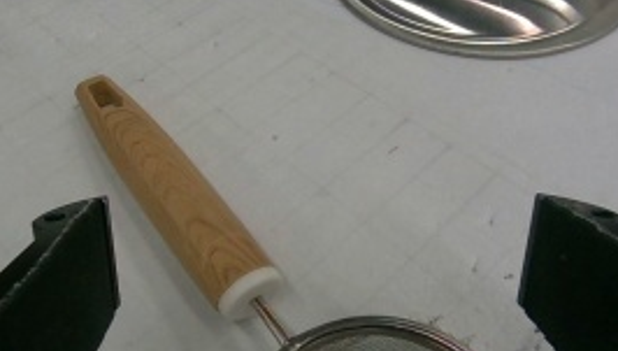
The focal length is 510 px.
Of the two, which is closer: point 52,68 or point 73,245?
point 73,245

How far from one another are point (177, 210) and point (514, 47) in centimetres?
15.6

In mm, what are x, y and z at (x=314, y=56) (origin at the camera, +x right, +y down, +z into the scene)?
(2, -51, 224)

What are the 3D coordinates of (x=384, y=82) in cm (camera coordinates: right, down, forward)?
(3.0, -3.8, 21.3)

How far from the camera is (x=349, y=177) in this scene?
0.597ft

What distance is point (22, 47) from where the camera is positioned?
232 mm

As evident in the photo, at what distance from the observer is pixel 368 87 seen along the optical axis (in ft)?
0.694

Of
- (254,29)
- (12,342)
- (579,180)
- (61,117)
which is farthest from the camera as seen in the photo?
(254,29)

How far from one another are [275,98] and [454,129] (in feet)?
0.232

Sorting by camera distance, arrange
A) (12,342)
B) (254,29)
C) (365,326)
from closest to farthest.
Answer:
(12,342) < (365,326) < (254,29)

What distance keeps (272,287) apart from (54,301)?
0.076 meters

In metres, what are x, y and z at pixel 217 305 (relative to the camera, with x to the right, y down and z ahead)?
(-0.025, 0.036, 0.135)

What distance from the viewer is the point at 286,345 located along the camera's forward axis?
5.45 inches

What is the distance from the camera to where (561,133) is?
0.195 metres

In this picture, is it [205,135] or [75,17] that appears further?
[75,17]

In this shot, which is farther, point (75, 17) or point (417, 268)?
point (75, 17)

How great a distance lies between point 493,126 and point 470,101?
0.049ft

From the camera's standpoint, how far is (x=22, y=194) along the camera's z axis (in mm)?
178

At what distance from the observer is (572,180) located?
18.1 centimetres

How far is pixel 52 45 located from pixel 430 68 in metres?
0.174

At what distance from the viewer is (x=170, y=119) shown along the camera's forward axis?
201 mm

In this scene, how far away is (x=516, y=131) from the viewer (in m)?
0.195
